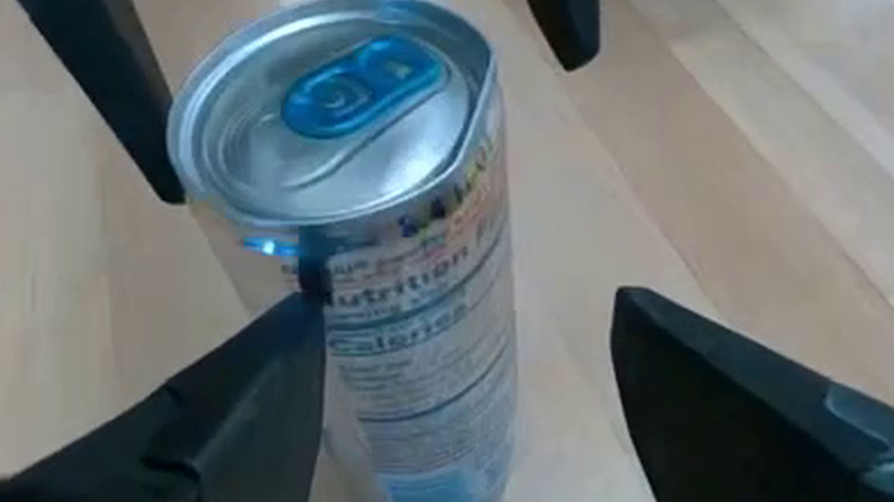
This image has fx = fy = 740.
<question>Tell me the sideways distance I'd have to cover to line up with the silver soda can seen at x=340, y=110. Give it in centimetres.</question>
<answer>I'd say 2.1 cm left.</answer>
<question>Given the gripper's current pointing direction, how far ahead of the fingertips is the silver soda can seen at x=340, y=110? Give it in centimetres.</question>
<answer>I'd say 1.6 cm.</answer>
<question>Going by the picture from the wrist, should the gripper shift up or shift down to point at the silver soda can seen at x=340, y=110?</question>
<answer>It's up.</answer>
